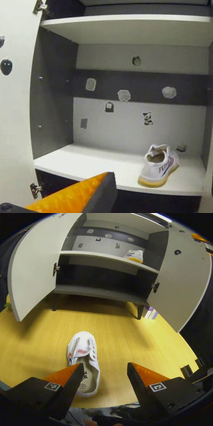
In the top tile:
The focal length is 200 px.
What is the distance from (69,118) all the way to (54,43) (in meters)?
0.322

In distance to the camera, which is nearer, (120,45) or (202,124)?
(202,124)

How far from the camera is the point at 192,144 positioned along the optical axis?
2.114ft

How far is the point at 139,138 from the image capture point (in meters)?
0.714

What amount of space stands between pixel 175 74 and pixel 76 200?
631 millimetres

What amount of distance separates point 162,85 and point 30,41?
0.464 meters

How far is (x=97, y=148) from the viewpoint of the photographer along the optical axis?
0.736 m

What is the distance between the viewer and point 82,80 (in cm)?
77.1

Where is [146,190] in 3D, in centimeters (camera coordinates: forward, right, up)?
(43.5, 8.3, -23.1)

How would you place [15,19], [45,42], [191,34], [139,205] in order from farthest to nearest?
[139,205] > [45,42] > [191,34] > [15,19]

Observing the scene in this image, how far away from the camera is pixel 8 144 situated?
44.7 centimetres

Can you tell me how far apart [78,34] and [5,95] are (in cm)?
33.0

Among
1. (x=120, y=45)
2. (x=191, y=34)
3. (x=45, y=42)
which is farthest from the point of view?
(x=120, y=45)

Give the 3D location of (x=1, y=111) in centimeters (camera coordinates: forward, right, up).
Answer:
(41.8, -24.6, -2.4)

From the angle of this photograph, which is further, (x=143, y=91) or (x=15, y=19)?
(x=143, y=91)

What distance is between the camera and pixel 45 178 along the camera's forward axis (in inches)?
23.31

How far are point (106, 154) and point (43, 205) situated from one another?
585mm

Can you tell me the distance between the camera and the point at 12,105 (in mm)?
451

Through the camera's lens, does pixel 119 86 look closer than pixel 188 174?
No

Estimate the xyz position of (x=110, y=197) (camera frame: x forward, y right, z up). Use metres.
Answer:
(0.138, -0.002, -0.078)

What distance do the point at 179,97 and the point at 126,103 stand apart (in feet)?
0.631

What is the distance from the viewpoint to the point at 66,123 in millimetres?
750

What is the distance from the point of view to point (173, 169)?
52.3 cm
